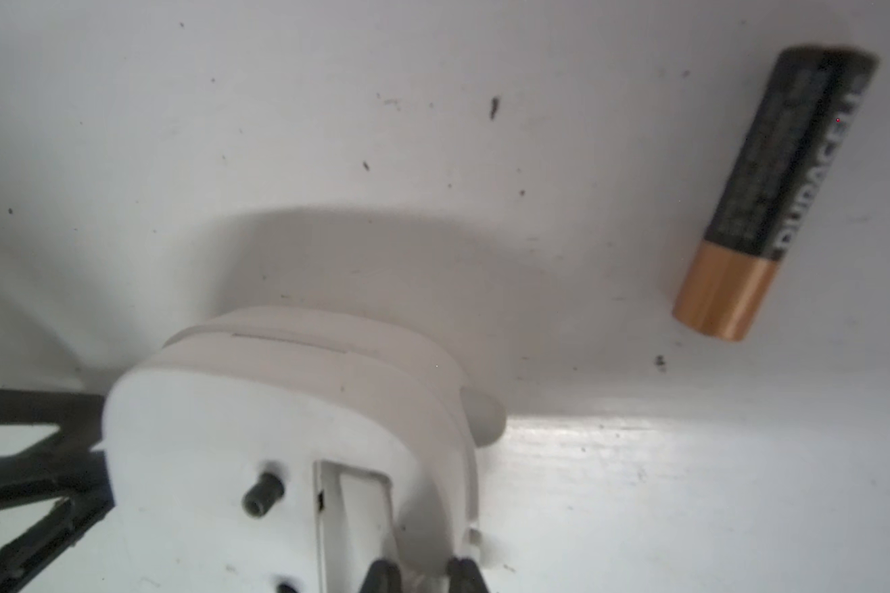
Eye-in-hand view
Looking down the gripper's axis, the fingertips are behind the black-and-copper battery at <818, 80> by 0.8 in.
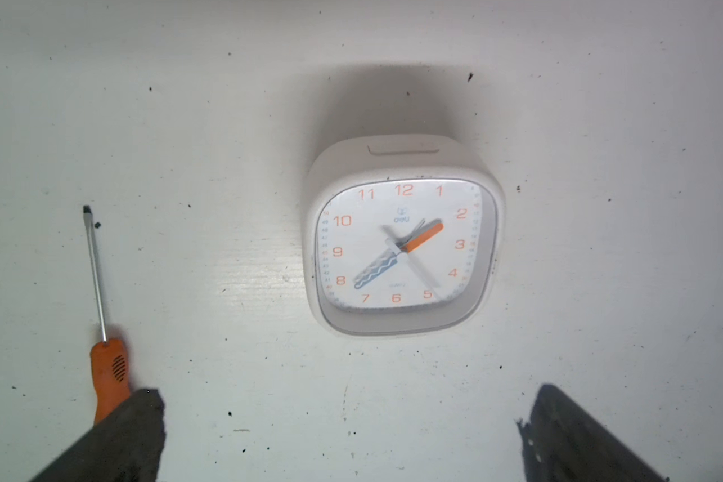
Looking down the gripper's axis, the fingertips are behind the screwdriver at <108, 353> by 3.4 in.
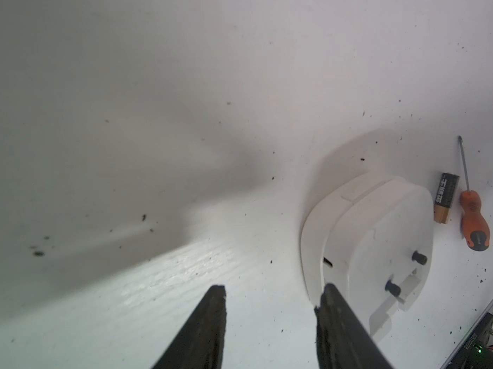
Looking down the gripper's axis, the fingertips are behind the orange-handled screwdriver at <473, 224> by 6.4 in.
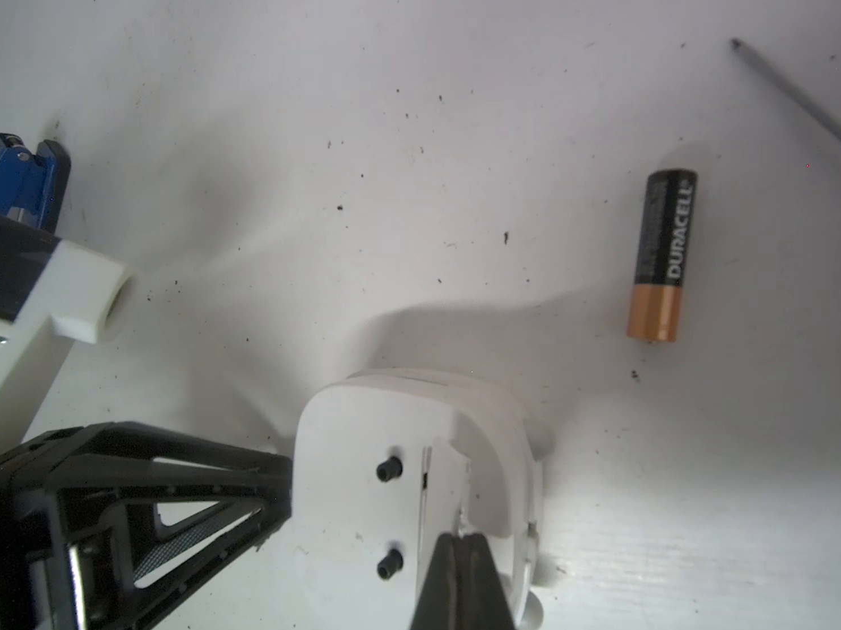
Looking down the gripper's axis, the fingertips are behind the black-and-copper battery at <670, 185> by 2.2 in.
